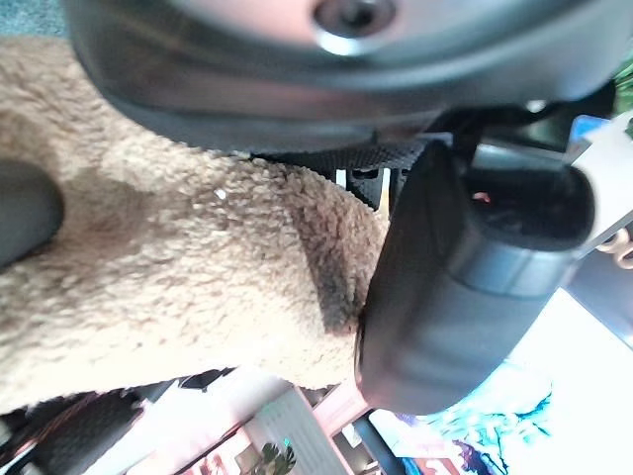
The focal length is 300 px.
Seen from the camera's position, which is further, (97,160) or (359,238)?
(359,238)

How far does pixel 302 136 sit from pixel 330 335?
2.24 inches

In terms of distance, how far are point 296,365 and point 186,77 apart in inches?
3.15

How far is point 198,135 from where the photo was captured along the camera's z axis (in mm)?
64

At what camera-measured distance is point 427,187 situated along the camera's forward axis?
0.186ft

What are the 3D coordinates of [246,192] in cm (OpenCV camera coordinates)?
(-2.1, -1.4, 7.3)

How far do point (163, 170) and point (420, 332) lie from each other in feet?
0.217

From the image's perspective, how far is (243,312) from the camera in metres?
0.075

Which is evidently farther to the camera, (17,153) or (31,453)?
(31,453)

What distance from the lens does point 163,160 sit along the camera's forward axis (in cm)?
6.7

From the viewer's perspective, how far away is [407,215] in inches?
2.44

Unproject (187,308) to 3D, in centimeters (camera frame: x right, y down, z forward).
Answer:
(-3.3, 1.3, 6.8)

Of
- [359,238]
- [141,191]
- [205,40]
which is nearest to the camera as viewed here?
[205,40]

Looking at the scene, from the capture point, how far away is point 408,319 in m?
0.062

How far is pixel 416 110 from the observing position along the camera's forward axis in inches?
2.13

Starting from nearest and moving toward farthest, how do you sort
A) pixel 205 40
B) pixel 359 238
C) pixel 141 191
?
pixel 205 40
pixel 141 191
pixel 359 238

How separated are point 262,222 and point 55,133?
44mm

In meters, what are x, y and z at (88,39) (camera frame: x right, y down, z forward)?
(-0.037, -0.032, 0.045)

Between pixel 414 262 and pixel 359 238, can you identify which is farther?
pixel 359 238

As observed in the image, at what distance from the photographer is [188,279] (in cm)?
6.8

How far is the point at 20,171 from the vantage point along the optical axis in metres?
0.052

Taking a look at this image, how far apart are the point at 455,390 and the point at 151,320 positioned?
71 millimetres
